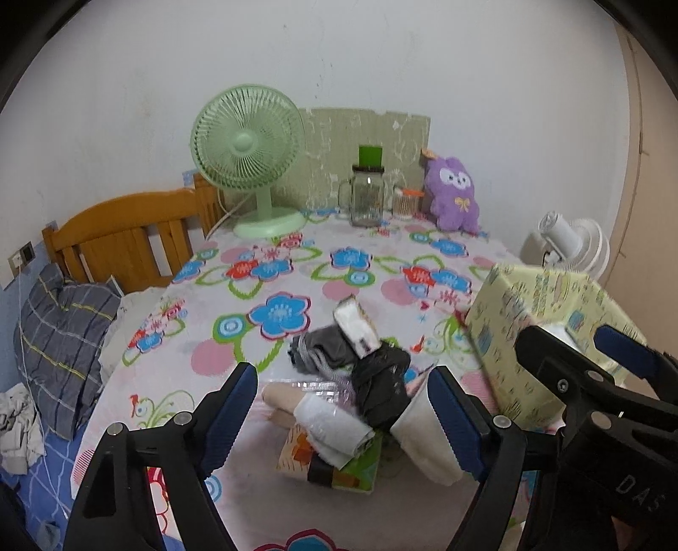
From the grey cloth at pixel (322, 347), how far is the purple plush at pixel (453, 195)? Answer: 524 mm
From the green fan at pixel (250, 157), how far is the flowered tablecloth at pixel (262, 279)? Answer: 221 mm
From the small orange-lidded jar at pixel (406, 204), how far is the black cloth at pixel (381, 381)? Answer: 521 mm
From the tissue pack at pixel (355, 326), how far is the spot at pixel (418, 102)? Answer: 635 mm
